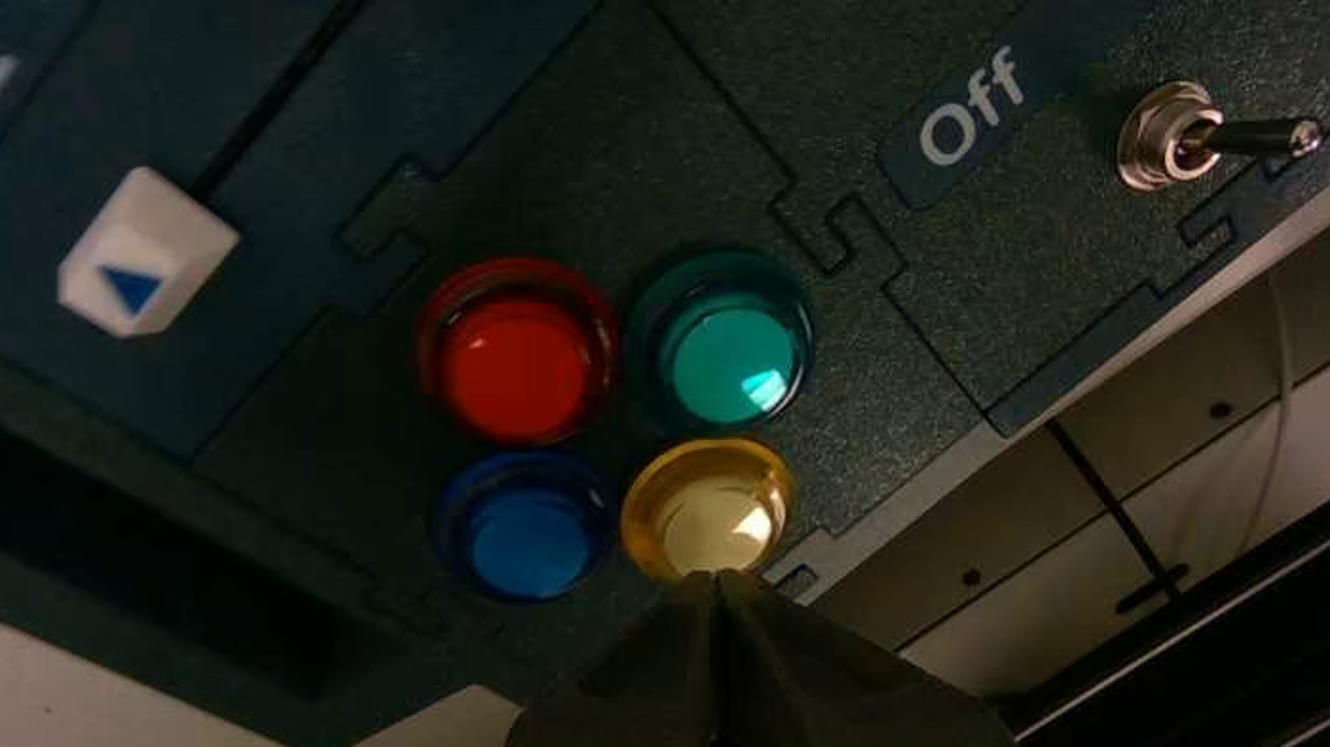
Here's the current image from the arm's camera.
Query: Along its longest axis, how long is the white slider @ (x=147, y=253) (metres)?
Result: Roughly 0.020 m.
Query: Estimate how far the white slider @ (x=147, y=253) lies from the red button @ (x=517, y=353) in the physical scene. Report lengths in metres.
Result: roughly 0.048 m
Query: What's the distance from my viewpoint to the white slider @ (x=147, y=253) (metres)?
Result: 0.100 m from the camera.
